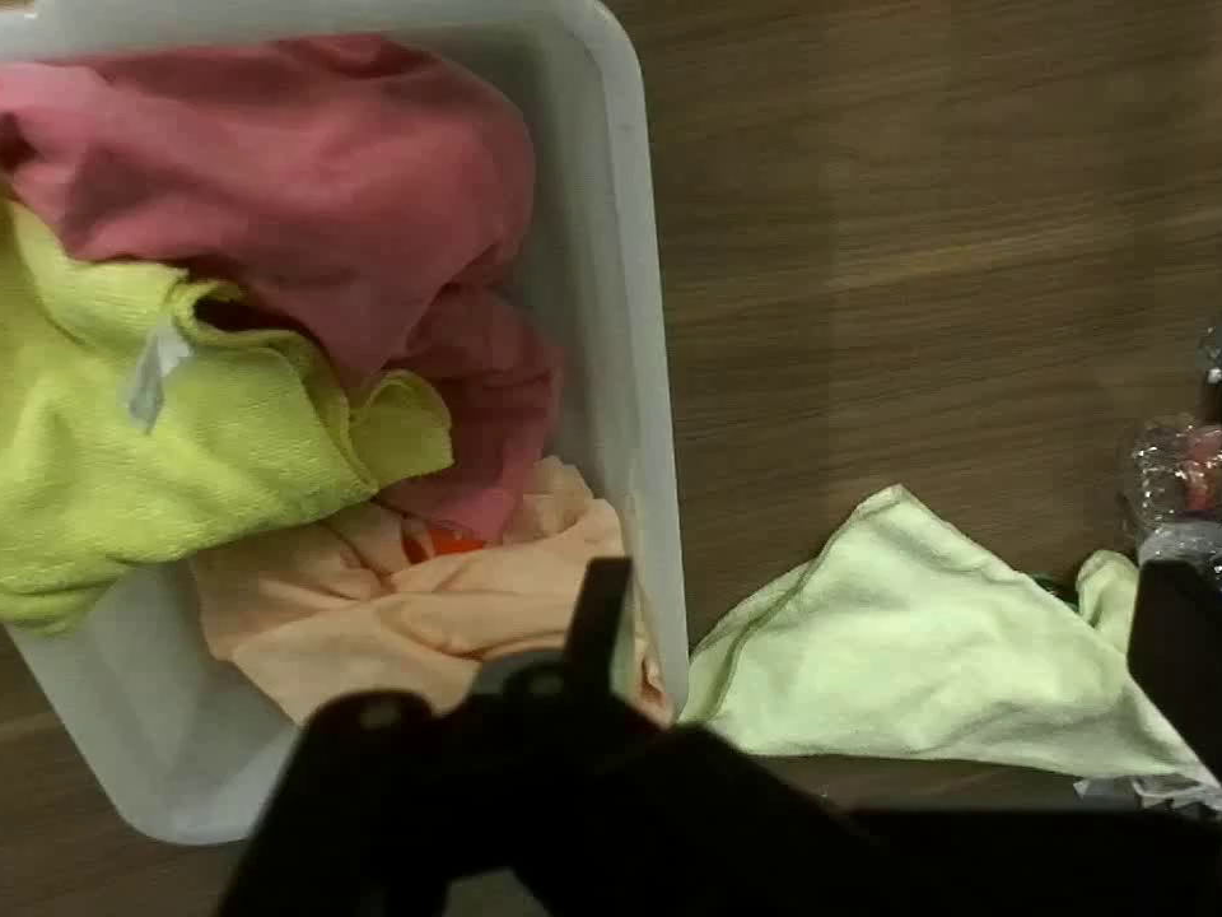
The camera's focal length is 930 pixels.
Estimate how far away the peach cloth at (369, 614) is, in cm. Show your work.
Physical size ~ 20.6 cm
Opposite edges: (213, 654), (623, 552)
Apparent size = sqrt((623 - 213)**2 + (654 - 552)**2) = 422 px
Distance = focal length * physical size / apparent size = 930 * 20.6 / 422 = 45.4 cm
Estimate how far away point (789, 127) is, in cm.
44.4
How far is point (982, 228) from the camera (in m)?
0.495
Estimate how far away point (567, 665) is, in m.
0.121
